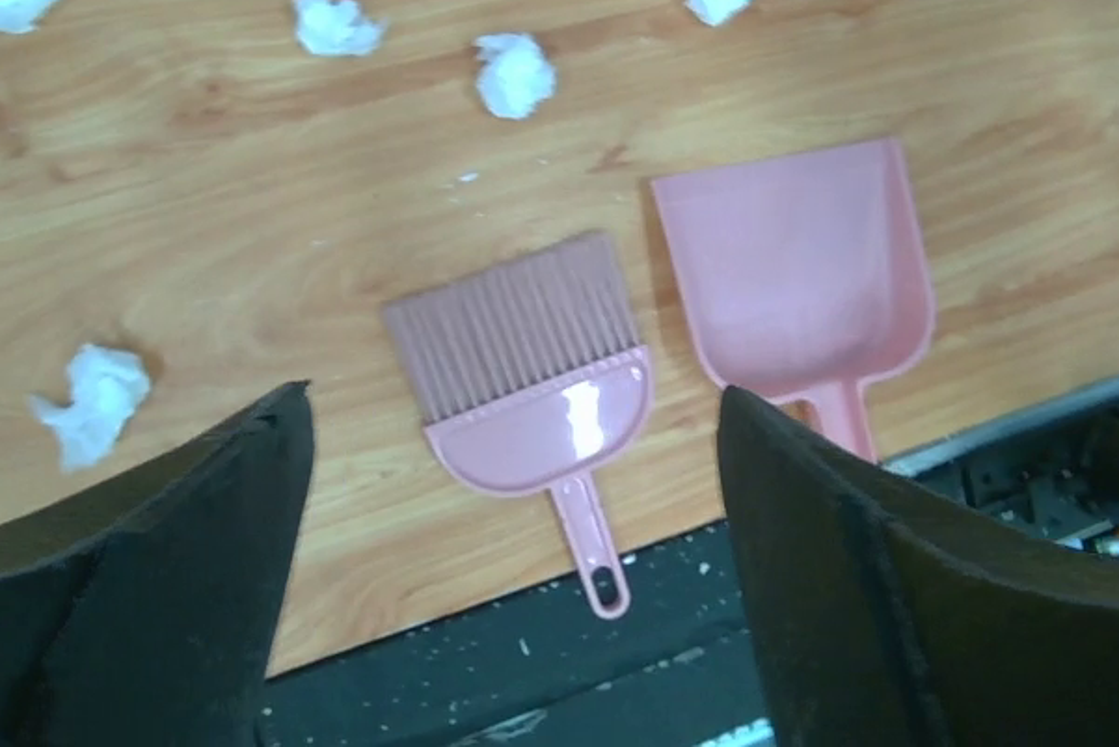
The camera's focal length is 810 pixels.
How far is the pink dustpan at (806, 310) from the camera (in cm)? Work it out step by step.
True span: about 13.4 cm
Edges: (692, 334), (929, 286)
Span in the image = sqrt((929 - 692)^2 + (334 - 286)^2) = 242 px
Distance from the camera = focal length * true span / span in the image = 810 * 13.4 / 242 = 44.9 cm
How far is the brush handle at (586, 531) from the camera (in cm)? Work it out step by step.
True span: about 8.1 cm
Edges: (568, 477), (616, 618)
Span in the image = sqrt((616 - 568)^2 + (618 - 477)^2) = 149 px
Distance from the camera = focal length * true span / span in the image = 810 * 8.1 / 149 = 44.0 cm
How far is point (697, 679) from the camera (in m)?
0.44
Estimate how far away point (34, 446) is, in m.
0.36
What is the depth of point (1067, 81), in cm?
47.0
